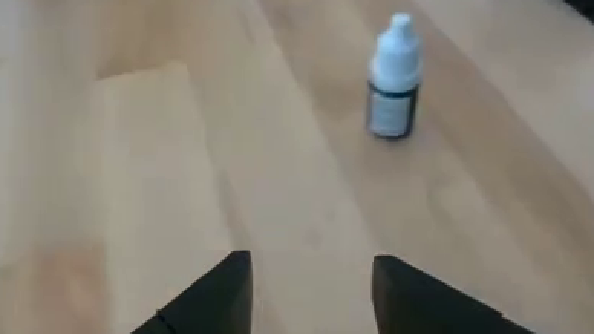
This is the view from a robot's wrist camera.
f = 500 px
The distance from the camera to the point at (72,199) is 18.9 cm.
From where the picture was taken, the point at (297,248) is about 17.1 cm away.
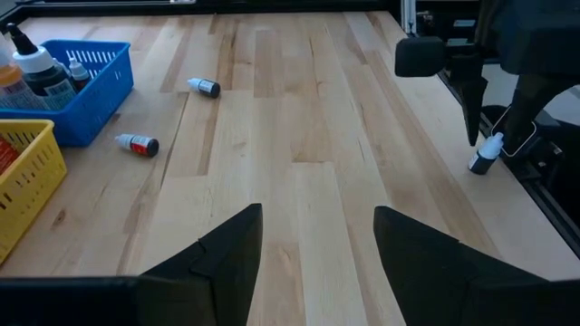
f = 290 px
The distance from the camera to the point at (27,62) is 26.9 cm.
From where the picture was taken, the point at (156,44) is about 49.6 cm away.
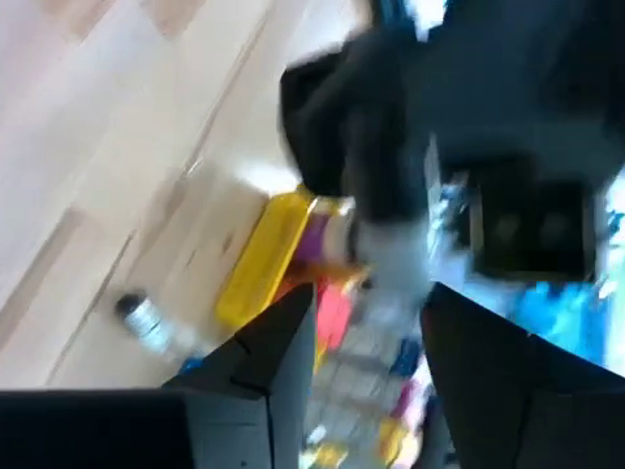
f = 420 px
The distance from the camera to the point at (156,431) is 3.6 cm.
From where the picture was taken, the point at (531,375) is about 5.8 cm away.
